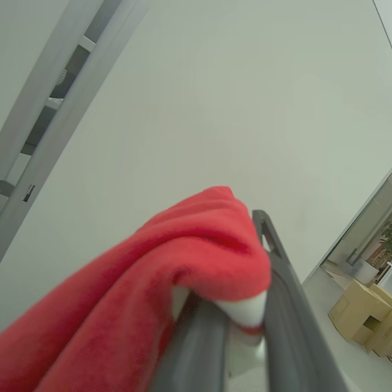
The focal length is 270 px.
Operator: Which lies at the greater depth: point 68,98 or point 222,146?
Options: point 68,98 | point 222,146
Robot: point 222,146
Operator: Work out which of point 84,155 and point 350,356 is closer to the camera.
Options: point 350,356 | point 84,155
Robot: point 84,155
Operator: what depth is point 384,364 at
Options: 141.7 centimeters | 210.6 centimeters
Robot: 210.6 centimeters
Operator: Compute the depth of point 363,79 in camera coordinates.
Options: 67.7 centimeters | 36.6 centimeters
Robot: 67.7 centimeters
